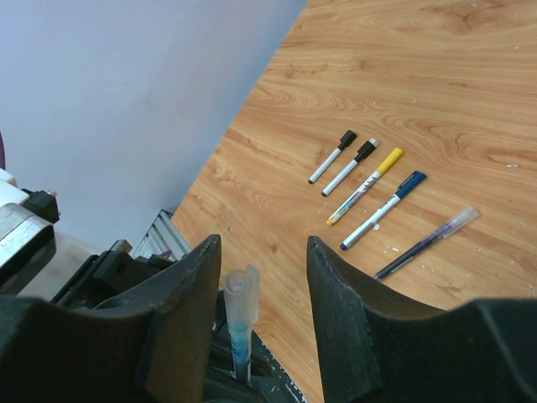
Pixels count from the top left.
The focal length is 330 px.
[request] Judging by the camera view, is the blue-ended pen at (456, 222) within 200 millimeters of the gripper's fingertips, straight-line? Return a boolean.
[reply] false
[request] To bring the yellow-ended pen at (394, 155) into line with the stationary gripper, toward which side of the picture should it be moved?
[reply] left
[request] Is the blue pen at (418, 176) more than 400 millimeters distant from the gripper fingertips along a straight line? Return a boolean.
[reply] false
